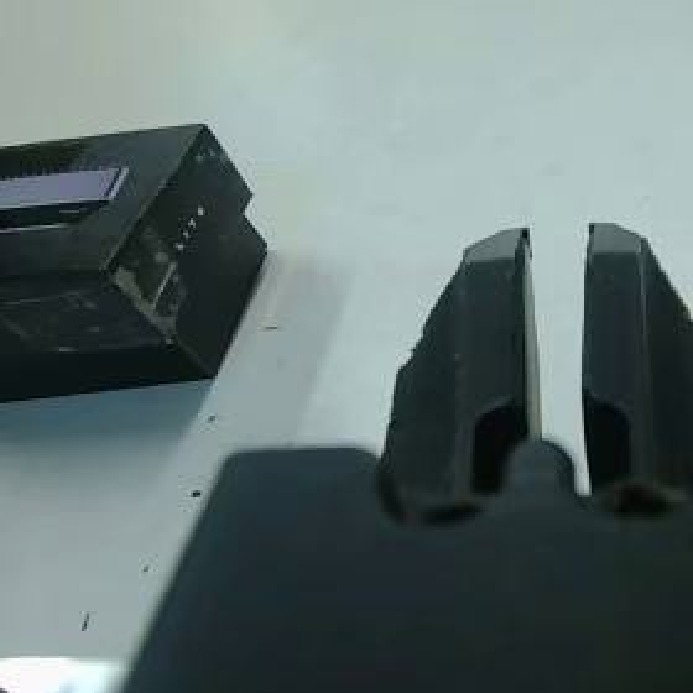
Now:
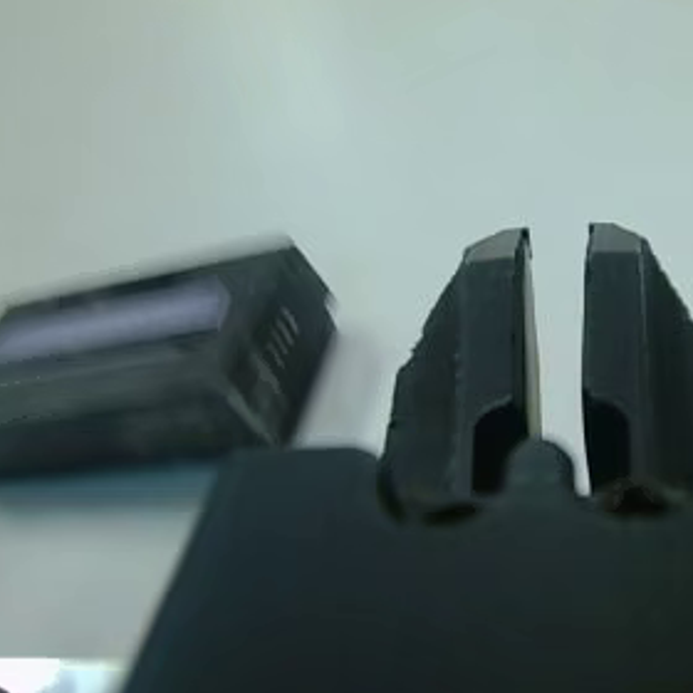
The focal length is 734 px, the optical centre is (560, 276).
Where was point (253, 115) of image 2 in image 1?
[190, 47]
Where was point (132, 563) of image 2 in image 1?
[69, 487]
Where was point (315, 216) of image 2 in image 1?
[255, 144]
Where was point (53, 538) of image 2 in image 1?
out of view
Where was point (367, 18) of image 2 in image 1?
out of view
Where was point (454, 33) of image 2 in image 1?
out of view
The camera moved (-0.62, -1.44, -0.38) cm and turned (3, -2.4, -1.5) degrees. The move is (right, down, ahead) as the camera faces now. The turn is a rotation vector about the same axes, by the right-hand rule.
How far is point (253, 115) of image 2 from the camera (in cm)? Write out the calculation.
In image 1: (190, 47)
Lens distortion: small
Corrected for the turn = (190, 47) rotated by (-3, 2.4, 1.5) degrees = (238, 84)
Shift in y = 84 − 115 = -31 px
Pixels from centre = 84 − 276 = -192 px
Depth = (focal length × move down − pixels from centre × move ahead) ÷ shift = (734 × (-1.44) − (-192) × (-0.38)) ÷ (-31) = (-1056.96 − 72.96) ÷ (-31) = -1129.92 ÷ (-31) = 36.4 cm
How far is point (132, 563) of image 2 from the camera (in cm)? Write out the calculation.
In image 1: (69, 487)
Lens distortion: small
Corrected for the turn = (69, 487) rotated by (-3, 2.4, 1.5) degrees = (99, 510)
Shift in y = 510 − 563 = -53 px
Pixels from centre = 510 − 276 = 234 px
Depth = (focal length × move down − pixels from centre × move ahead) ÷ shift = (734 × (-1.44) − 234 × (-0.38)) ÷ (-53) = (-1056.96 − (-88.92)) ÷ (-53) = -968.04 ÷ (-53) = 18.3 cm
